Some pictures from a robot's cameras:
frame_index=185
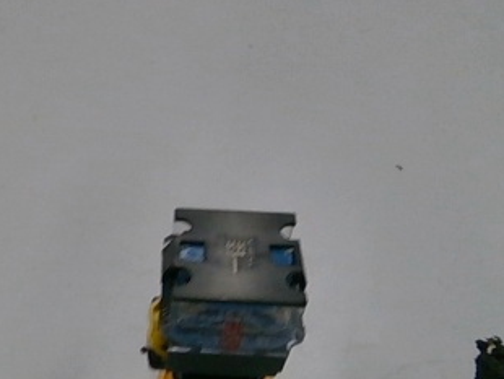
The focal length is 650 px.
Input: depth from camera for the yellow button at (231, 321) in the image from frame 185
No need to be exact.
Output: Depth: 159 millimeters.
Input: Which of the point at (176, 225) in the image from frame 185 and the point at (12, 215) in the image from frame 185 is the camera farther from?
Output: That would be the point at (12, 215) in the image from frame 185.
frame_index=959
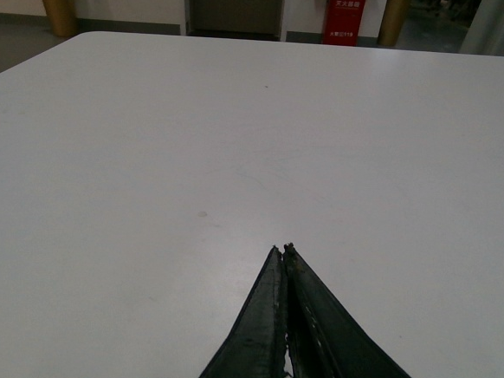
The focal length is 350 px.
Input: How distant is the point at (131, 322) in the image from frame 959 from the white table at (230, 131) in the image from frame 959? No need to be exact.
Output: ~197 millimeters
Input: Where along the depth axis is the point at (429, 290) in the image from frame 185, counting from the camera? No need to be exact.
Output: Approximately 276 millimeters.
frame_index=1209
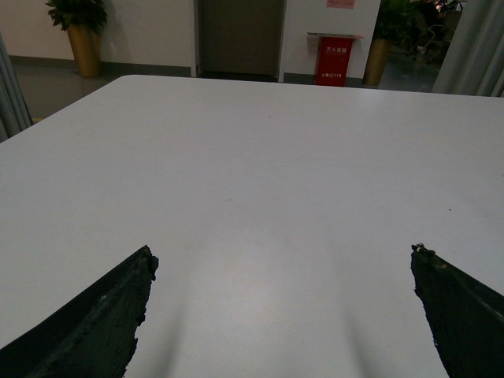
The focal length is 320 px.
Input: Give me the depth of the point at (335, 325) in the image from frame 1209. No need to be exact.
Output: Looks like 176 millimeters.
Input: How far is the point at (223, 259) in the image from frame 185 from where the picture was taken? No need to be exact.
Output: Somewhere near 161 millimeters.
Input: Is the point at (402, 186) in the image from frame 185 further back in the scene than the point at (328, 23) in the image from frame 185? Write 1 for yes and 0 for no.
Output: 0
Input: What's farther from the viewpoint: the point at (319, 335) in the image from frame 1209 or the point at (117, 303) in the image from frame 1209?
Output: The point at (319, 335) in the image from frame 1209 is farther.
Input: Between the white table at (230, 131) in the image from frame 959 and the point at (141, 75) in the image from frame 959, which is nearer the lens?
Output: The white table at (230, 131) in the image from frame 959, it seems.
